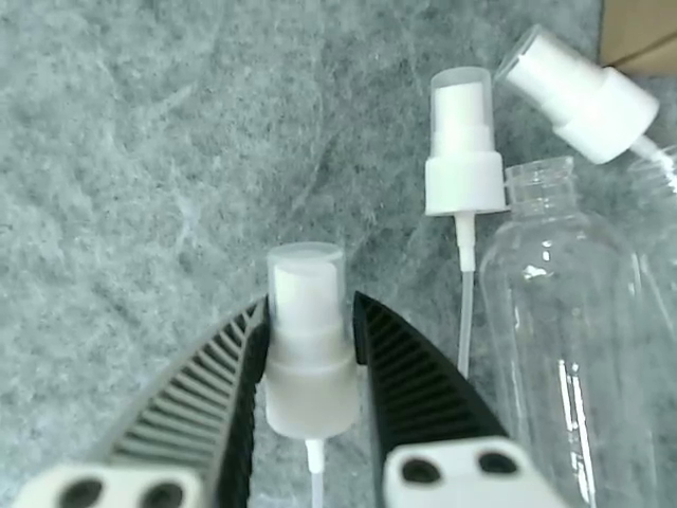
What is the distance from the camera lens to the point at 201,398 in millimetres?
94

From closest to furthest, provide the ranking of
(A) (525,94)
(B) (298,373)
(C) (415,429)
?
(C) (415,429)
(B) (298,373)
(A) (525,94)

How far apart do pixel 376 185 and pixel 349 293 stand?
3.7 cm

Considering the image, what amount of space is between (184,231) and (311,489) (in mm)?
98

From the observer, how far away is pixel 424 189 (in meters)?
0.157

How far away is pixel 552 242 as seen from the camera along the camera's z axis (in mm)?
158

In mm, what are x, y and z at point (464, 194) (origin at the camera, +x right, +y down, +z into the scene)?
(37, -18, 138)

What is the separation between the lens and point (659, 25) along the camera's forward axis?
0.117 meters

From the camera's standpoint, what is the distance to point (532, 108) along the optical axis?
154mm

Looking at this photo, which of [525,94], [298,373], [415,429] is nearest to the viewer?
[415,429]

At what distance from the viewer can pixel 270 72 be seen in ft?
0.513

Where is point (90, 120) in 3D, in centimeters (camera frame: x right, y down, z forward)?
(-8.2, -4.5, 15.8)

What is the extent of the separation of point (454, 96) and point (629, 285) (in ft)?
0.281

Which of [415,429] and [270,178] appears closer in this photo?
[415,429]

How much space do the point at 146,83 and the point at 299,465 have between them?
0.452 feet

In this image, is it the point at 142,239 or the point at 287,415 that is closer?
the point at 287,415

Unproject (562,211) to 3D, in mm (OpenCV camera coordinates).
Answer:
(74, -15, 157)

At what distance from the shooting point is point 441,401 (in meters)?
0.093

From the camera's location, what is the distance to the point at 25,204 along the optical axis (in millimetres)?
160

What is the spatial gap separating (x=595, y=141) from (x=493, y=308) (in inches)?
2.33

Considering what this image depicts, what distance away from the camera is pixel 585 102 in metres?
0.138

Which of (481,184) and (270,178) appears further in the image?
(270,178)

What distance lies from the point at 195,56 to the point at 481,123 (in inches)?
3.70
